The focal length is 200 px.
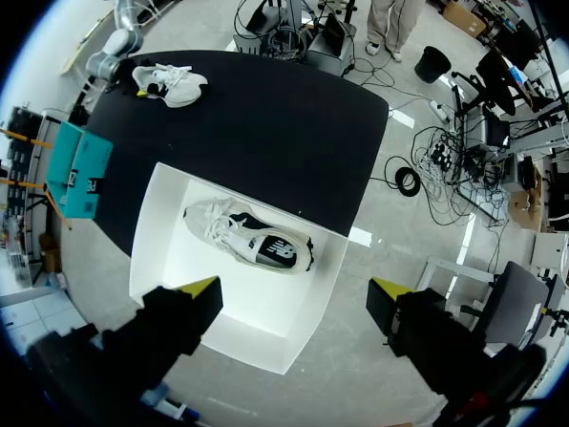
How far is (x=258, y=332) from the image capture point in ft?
1.409

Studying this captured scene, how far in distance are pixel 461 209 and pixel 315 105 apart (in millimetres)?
1469

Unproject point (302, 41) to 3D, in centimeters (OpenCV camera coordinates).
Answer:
(10.4, -114.0, 97.1)

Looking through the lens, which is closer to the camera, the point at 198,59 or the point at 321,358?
the point at 198,59

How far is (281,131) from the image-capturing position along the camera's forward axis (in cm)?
45.0

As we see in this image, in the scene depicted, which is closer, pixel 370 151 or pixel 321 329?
pixel 370 151

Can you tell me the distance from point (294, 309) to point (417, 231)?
1128 mm

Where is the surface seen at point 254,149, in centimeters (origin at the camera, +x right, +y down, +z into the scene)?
(-7.1, -15.0, 45.3)

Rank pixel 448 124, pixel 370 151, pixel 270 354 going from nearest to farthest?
1. pixel 270 354
2. pixel 370 151
3. pixel 448 124

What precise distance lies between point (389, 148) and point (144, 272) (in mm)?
1418

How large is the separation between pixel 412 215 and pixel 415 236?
146 millimetres

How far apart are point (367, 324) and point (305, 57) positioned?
1.827 meters

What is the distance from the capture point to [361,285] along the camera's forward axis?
1.173 meters

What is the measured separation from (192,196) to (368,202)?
3.397 ft

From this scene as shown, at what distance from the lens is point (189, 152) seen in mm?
466

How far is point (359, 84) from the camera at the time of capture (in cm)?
118.1

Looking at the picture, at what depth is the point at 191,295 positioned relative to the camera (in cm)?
7.7

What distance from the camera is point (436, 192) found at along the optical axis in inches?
44.51

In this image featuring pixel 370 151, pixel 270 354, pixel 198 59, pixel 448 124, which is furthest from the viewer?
pixel 448 124

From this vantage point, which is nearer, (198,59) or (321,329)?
(198,59)

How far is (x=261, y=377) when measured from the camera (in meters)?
1.211

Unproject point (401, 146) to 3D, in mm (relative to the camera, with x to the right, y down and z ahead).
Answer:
(796, -457, 1156)

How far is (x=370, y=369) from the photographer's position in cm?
115.2
